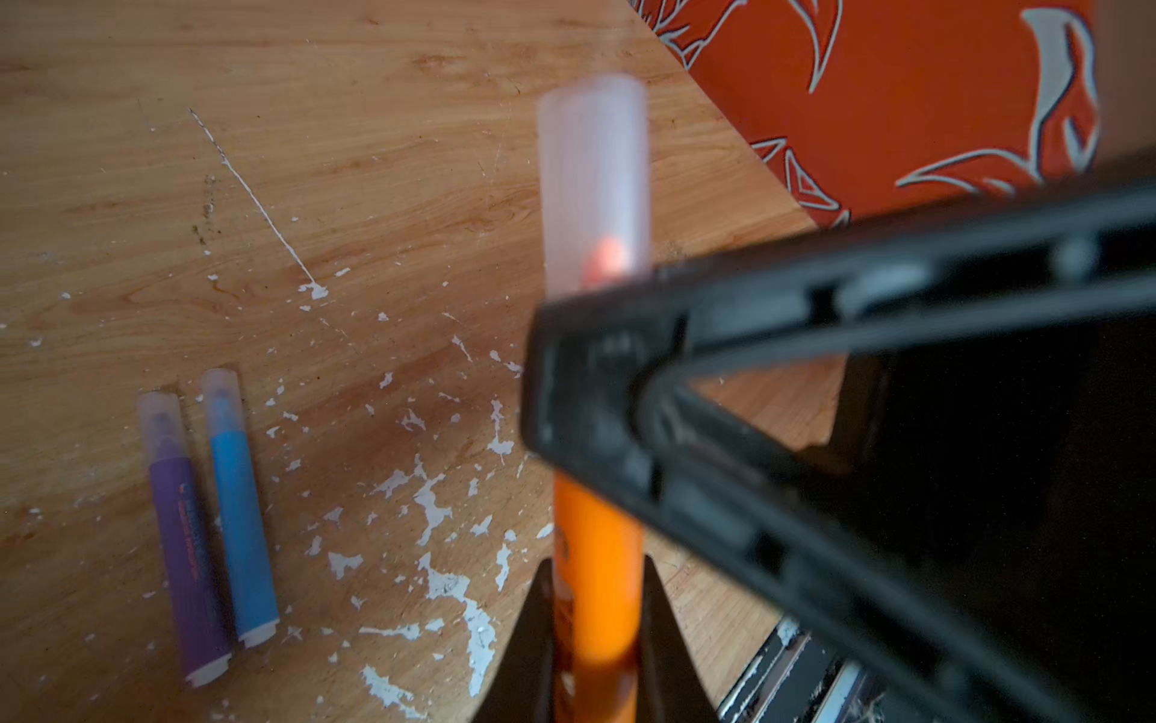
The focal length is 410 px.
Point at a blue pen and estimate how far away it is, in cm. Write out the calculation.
Pixel: (247, 550)
Opposite edges: (219, 368), (260, 642)
Size in the image = sqrt((260 - 219)^2 + (642 - 368)^2) = 277 px
Real size ≈ 13.4 cm
Depth = focal length * real size / size in the image = 410 * 13.4 / 277 = 19.8 cm
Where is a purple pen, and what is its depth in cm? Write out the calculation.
Pixel: (206, 654)
Opposite edges: (160, 393), (210, 680)
Size in the image = sqrt((210 - 160)^2 + (680 - 393)^2) = 291 px
Real size ≈ 13.5 cm
Depth = focal length * real size / size in the image = 410 * 13.5 / 291 = 19.0 cm
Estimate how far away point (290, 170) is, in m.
0.309
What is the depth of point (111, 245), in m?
0.247
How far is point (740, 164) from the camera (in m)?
0.531
